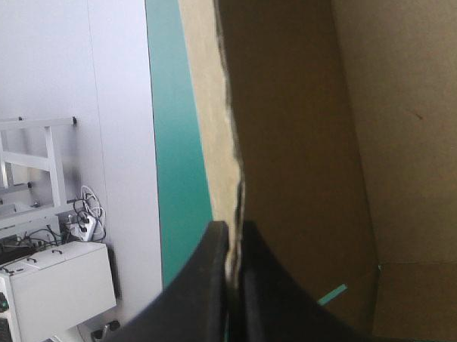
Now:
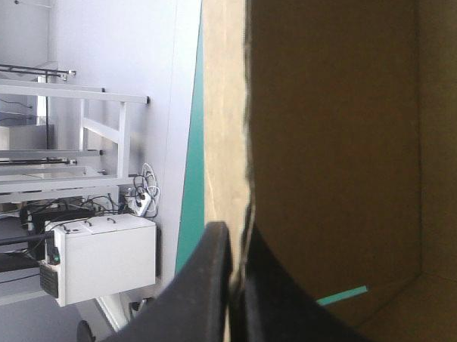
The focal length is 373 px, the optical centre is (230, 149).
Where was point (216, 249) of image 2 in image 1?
on the gripper
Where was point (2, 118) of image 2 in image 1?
out of view
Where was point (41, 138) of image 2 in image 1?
out of view
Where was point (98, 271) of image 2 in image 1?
[52, 309]
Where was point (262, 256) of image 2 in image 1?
on the gripper
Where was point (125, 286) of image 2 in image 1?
[84, 316]
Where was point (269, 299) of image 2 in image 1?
on the gripper
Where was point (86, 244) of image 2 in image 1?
[33, 284]
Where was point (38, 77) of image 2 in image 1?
out of view
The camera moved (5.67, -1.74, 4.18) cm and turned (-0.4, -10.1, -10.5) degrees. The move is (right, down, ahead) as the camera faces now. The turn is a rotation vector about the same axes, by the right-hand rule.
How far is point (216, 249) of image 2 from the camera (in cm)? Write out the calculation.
Same point in image 1: it moves with the camera, so can't triangulate
Depth: about 9.6 cm
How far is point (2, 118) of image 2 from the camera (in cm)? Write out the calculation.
Same point in image 1: out of view, so can't triangulate
Depth: about 510.5 cm
